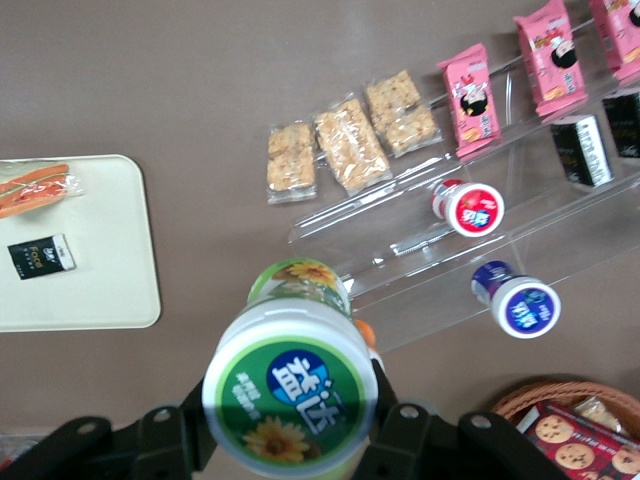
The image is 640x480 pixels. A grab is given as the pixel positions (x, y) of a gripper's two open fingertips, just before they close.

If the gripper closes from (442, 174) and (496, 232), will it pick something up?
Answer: Yes

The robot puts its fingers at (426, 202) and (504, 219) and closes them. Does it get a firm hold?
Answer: Yes

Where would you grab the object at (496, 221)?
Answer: [[453, 239], [481, 174]]

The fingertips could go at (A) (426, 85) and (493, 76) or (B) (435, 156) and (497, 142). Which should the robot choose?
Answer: A

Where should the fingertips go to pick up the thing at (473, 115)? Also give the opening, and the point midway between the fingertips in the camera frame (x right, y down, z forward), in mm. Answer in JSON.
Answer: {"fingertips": [[437, 113], [492, 93]], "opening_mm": 74, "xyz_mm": [181, -177, 495]}

